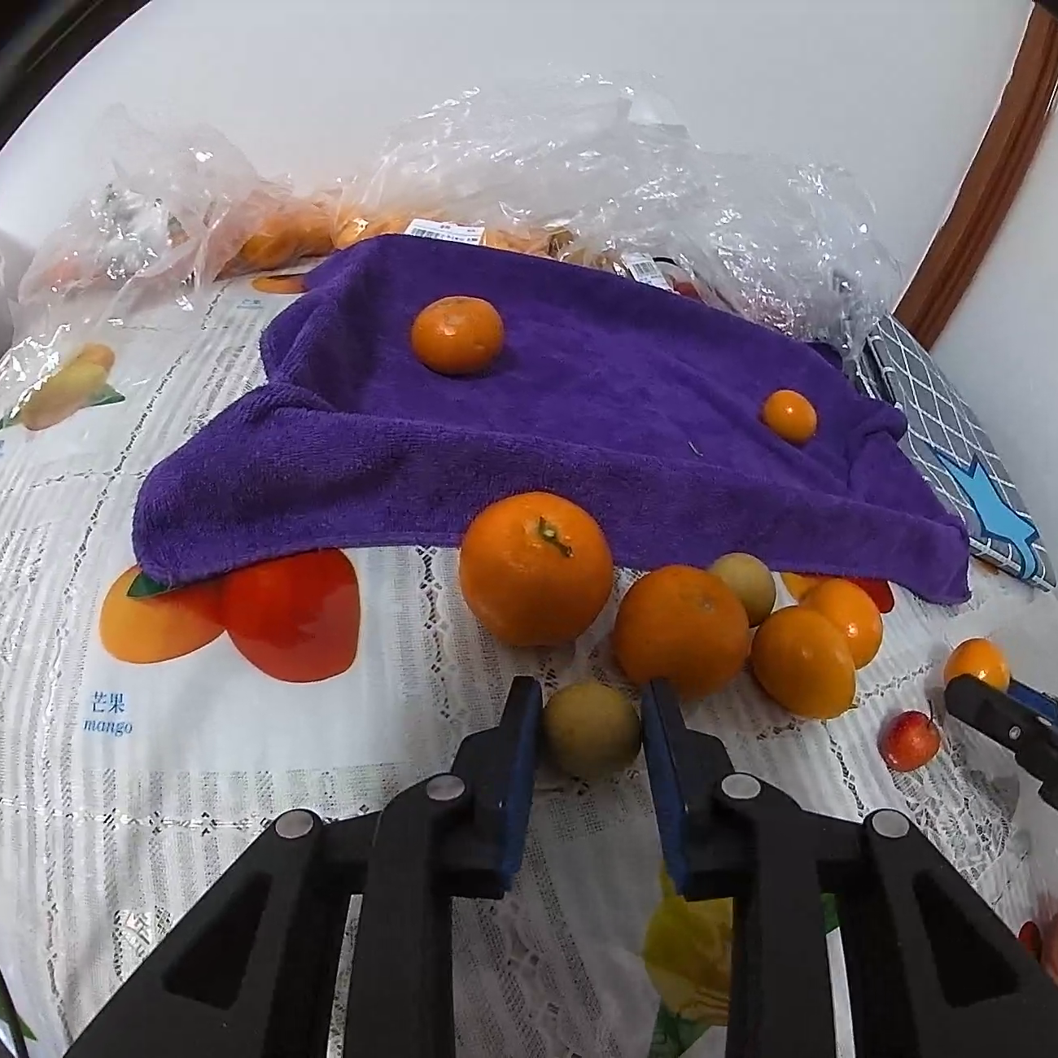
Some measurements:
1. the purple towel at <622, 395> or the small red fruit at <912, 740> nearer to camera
small red fruit
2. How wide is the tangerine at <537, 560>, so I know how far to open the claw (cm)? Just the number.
4.0
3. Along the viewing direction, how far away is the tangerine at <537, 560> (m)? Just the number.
0.121
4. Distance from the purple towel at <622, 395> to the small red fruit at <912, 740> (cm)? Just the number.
20.7
